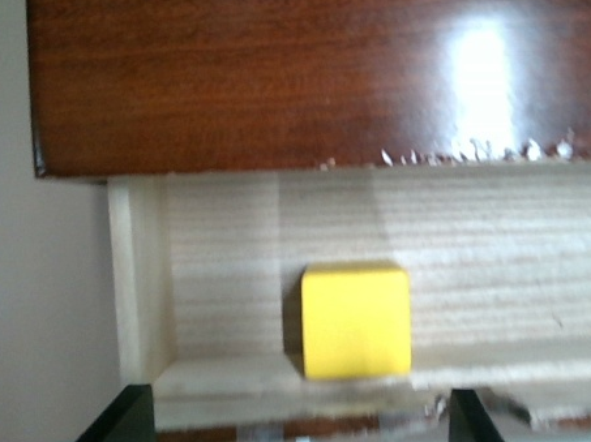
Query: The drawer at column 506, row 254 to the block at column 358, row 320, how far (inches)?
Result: My estimate is 4.0 in.
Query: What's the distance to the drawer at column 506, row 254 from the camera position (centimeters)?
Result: Close to 27.0 cm.
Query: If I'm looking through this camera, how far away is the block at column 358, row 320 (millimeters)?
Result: Its depth is about 229 mm.
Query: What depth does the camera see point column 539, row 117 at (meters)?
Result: Somewhere near 0.186 m.
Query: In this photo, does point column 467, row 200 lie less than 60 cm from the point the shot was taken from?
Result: Yes
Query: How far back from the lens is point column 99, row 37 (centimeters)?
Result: About 19.8 cm from the camera.
